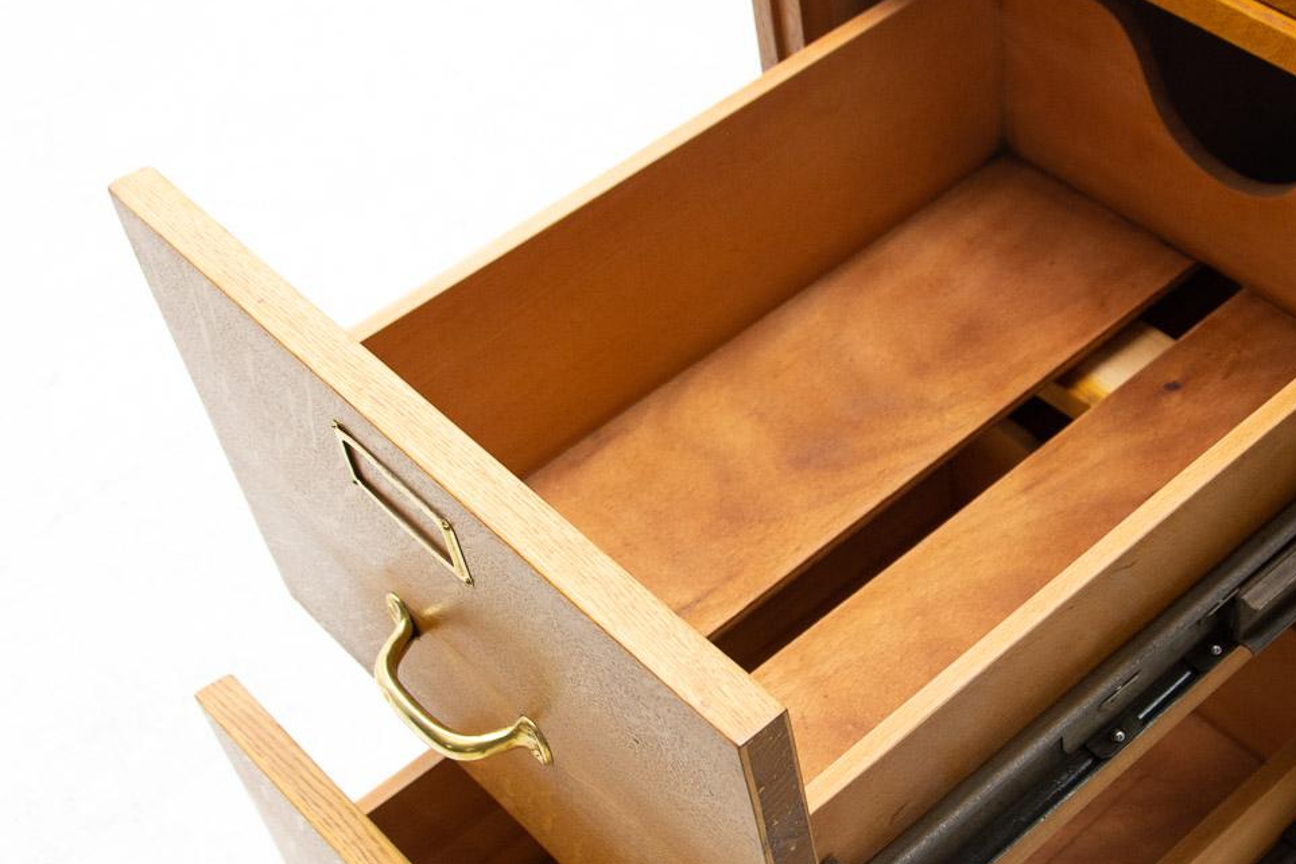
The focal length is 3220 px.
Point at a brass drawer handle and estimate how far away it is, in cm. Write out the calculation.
Pixel: (427, 721)
Edges: (384, 649), (548, 763)
Span in the image = √((548 − 384)² + (763 − 649)²) = 200 px
Physical span ≈ 9.2 cm
Distance = focal length × physical span / span in the image = 3220 × 9.2 / 200 = 148.1 cm
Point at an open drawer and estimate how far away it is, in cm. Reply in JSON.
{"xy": [813, 448], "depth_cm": 176.3}
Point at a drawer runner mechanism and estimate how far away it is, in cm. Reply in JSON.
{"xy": [1143, 682], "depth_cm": 151.3}
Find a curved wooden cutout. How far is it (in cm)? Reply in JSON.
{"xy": [1196, 196], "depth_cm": 181.0}
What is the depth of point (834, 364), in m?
1.797
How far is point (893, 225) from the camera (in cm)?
187.5
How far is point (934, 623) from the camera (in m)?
1.651
